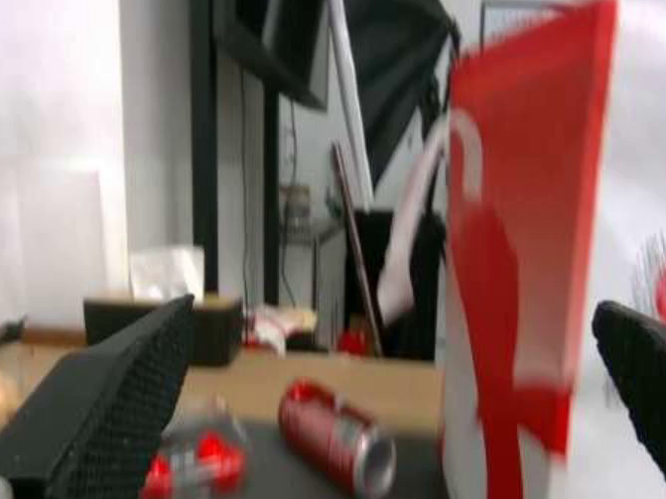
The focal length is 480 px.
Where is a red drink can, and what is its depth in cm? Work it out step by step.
Location: (335, 436)
Edges: (282, 397), (392, 482)
Size in the image = √((392 − 282)² + (482 − 397)²) = 139 px
Real size ≈ 14.6 cm
Distance = focal length × real size / size in the image = 480 × 14.6 / 139 = 50.4 cm
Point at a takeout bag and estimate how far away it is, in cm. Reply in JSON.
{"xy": [528, 327], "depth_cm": 23.8}
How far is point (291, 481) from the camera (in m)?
0.48
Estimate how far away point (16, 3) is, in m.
0.80
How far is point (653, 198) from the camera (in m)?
0.21
